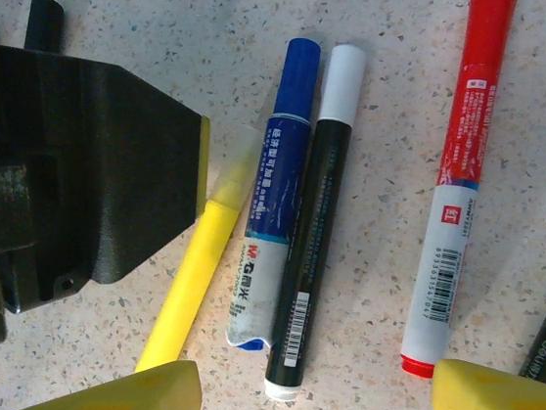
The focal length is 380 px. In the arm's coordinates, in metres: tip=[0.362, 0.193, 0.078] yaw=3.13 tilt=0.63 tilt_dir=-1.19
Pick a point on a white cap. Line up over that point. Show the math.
White cap: pixel (344, 79)
Spot straight below the gripper: (359, 341)
Offset right in the picture: about 0.000 m
Offset up in the picture: about 0.104 m
Picture right, in the arm's axes = (cos(yaw), sin(yaw)) = (cos(3.13), sin(3.13)) = (-1.000, 0.012)
Picture up, in the arm's axes = (-sin(yaw), cos(yaw)) = (-0.012, -1.000)
Move = offset right * picture right + offset up * picture up = 0.000 * (-1.000, 0.012) + 0.104 * (-0.012, -1.000) = (-0.001, -0.104) m
New position = tip + move = (0.362, 0.193) + (-0.001, -0.104) = (0.361, 0.089) m
Length of the move = sqrt((-0.001)^2 + (-0.104)^2) = 0.104 m
Already lined up (within 0.02 m)? 0.104 >= 0.02, so no
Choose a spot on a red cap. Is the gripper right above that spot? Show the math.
Red cap: pixel (489, 26)
Spot straight below the gripper: (359, 341)
Offset right in the picture: about 0.054 m
Offset up in the picture: about 0.116 m
Picture right, in the arm's axes = (cos(yaw), sin(yaw)) = (cos(3.13), sin(3.13)) = (-1.000, 0.012)
Picture up, in the arm's axes = (-sin(yaw), cos(yaw)) = (-0.012, -1.000)
Move = offset right * picture right + offset up * picture up = 0.054 * (-1.000, 0.012) + 0.116 * (-0.012, -1.000) = (-0.055, -0.115) m
New position = tip + move = (0.362, 0.193) + (-0.055, -0.115) = (0.307, 0.078) m
Length of the move = sqrt((-0.055)^2 + (-0.115)^2) = 0.127 m
Lined up (within 0.02 m)? 0.127 >= 0.02, so no
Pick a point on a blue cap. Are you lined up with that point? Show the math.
Blue cap: pixel (301, 69)
Spot straight below the gripper: (359, 341)
Offset right in the picture: about -0.018 m
Offset up in the picture: about 0.110 m
Picture right, in the arm's axes = (cos(yaw), sin(yaw)) = (cos(3.13), sin(3.13)) = (-1.000, 0.012)
Picture up, in the arm's axes = (-sin(yaw), cos(yaw)) = (-0.012, -1.000)
Move = offset right * picture right + offset up * picture up = -0.018 * (-1.000, 0.012) + 0.110 * (-0.012, -1.000) = (0.017, -0.110) m
New position = tip + move = (0.362, 0.193) + (0.017, -0.110) = (0.379, 0.083) m
Length of the move = sqrt(0.017^2 + (-0.110)^2) = 0.111 m
Lined up (within 0.02 m)? 0.111 >= 0.02, so no
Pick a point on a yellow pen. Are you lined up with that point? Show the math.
Yellow pen: pixel (191, 293)
Spot straight below the gripper: (359, 341)
Offset right in the picture: about -0.072 m
Offset up in the picture: about 0.020 m
Picture right, in the arm's axes = (cos(yaw), sin(yaw)) = (cos(3.13), sin(3.13)) = (-1.000, 0.012)
Picture up, in the arm's axes = (-sin(yaw), cos(yaw)) = (-0.012, -1.000)
Move = offset right * picture right + offset up * picture up = -0.072 * (-1.000, 0.012) + 0.020 * (-0.012, -1.000) = (0.072, -0.021) m
New position = tip + move = (0.362, 0.193) + (0.072, -0.021) = (0.434, 0.172) m
Length of the move = sqrt(0.072^2 + (-0.021)^2) = 0.075 m
Lined up (within 0.02 m)? 0.075 >= 0.02, so no
